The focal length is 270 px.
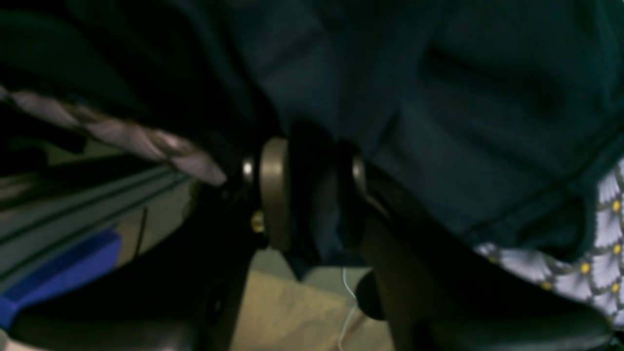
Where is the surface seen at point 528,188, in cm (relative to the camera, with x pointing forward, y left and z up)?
(11.8, -9.6, -0.6)

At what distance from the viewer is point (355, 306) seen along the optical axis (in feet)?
3.229

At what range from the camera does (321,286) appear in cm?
96.0

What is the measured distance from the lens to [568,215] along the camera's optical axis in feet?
0.377

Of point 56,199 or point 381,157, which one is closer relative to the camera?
point 381,157

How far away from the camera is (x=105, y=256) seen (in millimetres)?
262

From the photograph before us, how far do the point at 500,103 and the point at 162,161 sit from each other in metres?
0.147

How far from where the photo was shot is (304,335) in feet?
3.258

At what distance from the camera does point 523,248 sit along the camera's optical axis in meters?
0.125

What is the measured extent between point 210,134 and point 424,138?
88mm

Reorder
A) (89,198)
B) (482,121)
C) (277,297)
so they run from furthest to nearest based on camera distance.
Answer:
(277,297)
(89,198)
(482,121)

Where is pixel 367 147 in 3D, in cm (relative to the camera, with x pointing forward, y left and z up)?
(11.0, -2.2, 1.2)

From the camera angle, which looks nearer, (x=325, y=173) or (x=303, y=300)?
(x=325, y=173)

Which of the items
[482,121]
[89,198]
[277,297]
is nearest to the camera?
[482,121]

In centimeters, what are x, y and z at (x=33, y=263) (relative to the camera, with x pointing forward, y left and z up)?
(19.9, 21.2, -6.7)

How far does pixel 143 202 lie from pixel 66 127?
0.221 metres

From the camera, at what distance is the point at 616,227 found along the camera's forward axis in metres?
0.150

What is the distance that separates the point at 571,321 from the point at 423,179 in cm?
7.6

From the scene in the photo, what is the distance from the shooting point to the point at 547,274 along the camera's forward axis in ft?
0.493

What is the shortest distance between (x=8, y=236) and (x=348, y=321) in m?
1.019

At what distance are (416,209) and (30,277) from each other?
27.8cm

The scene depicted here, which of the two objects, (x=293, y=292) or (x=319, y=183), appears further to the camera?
(x=293, y=292)

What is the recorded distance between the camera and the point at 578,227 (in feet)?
0.372
